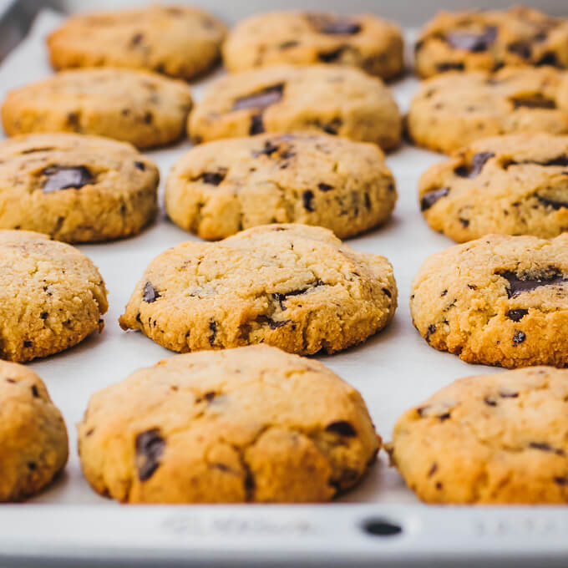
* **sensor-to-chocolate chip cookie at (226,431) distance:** 27.0 cm
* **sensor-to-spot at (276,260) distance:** 35.6 cm
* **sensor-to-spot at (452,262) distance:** 35.2 cm
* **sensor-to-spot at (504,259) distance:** 34.7 cm
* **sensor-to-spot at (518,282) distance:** 34.0 cm
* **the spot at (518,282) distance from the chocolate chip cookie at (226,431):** 11.2 cm
